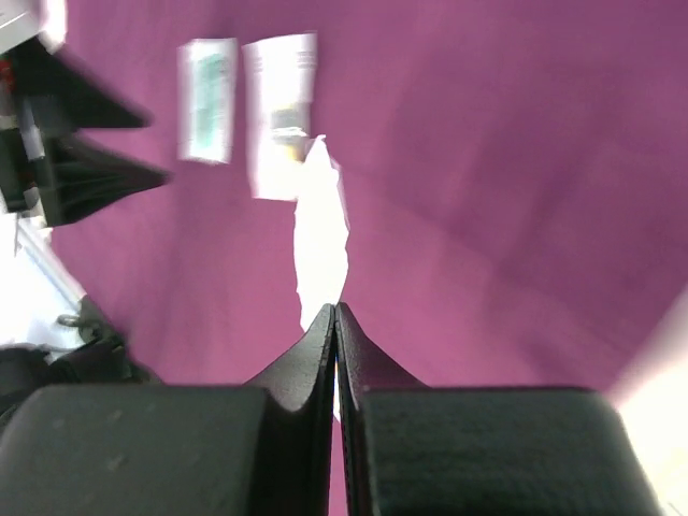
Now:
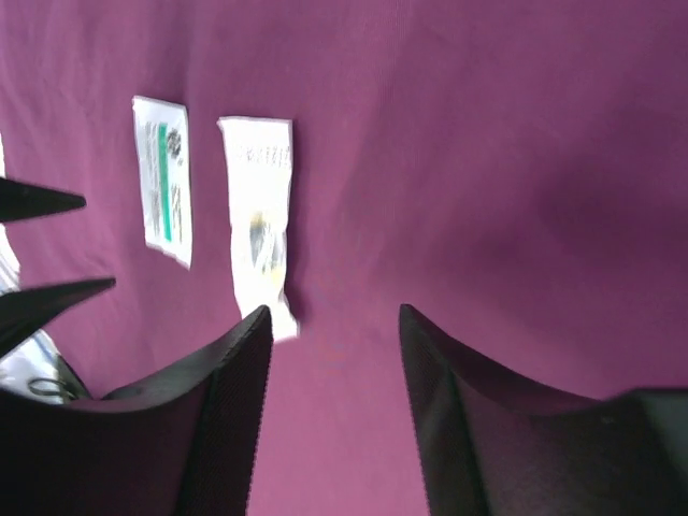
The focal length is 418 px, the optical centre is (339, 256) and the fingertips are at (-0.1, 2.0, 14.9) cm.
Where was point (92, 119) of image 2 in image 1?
[151, 66]
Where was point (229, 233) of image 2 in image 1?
[259, 127]
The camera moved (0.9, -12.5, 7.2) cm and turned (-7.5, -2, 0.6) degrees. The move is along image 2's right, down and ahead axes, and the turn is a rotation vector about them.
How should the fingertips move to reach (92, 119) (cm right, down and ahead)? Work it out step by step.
Match in image 1: (151, 66)
Lens distortion: small
With the camera's turn undone = (151, 66) rotated by (7.5, 2, -0.6) degrees = (153, 1)
Shift in y = 1 - 119 = -118 px
Pixels from centre = 1 - 256 = -255 px
Depth = (focal length * move down - pixels from centre * move ahead) / shift = (418 * (-12.5) - (-255) * 7.2) / (-118) = (-5225 - (-1836)) / (-118) = -3389 / (-118) = 28.7 cm
Right of the camera ≈ -17.2 cm
Down from the camera ≈ -9.5 cm
From the fingertips = (right, down, depth) - fingertips = (-17.2, -9.5, 28.7) - (-0.1, 2.0, 14.9) = (-17.1, -11.5, 13.8) cm
Is that point where the fingertips would close? no
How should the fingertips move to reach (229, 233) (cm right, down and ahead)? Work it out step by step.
Match in image 1: (259, 127)
Lens distortion: small
With the camera's turn undone = (259, 127) rotated by (7.5, 2, -0.6) degrees = (269, 66)
Shift in y = 66 - 233 = -167 px
Pixels from centre = 66 - 256 = -190 px
Depth = (focal length * move down - pixels from centre * move ahead) / shift = (418 * (-12.5) - (-190) * 7.2) / (-167) = (-5225 - (-1368)) / (-167) = -3857 / (-167) = 23.1 cm
Right of the camera = (x - centre x) * depth / focal length = (229 - 339) * 23.1 / 418 = -6.1 cm
Down from the camera = (y - centre y) * depth / focal length = (233 - 256) * 23.1 / 418 = -1.3 cm
From the fingertips = (right, down, depth) - fingertips = (-6.1, -1.3, 23.1) - (-0.1, 2.0, 14.9) = (-6.0, -3.3, 8.2) cm
Is that point where the fingertips would close? no
